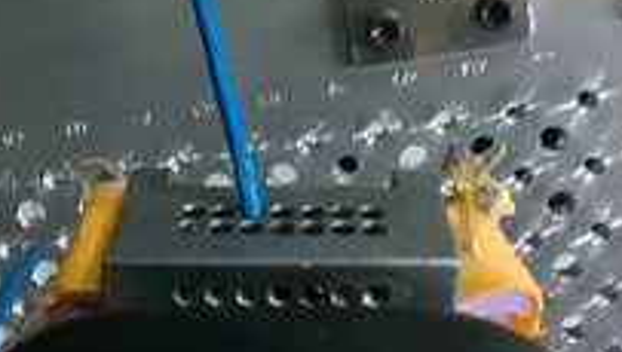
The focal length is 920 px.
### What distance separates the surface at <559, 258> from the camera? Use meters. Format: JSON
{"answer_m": 0.303}

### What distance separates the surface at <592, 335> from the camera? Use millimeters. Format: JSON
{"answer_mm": 305}

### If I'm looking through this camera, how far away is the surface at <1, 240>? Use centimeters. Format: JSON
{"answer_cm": 31.2}

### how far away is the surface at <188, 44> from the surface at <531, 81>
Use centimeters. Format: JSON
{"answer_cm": 10.8}

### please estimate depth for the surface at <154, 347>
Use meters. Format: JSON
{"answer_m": 0.086}

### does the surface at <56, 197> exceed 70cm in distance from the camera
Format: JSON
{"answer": false}

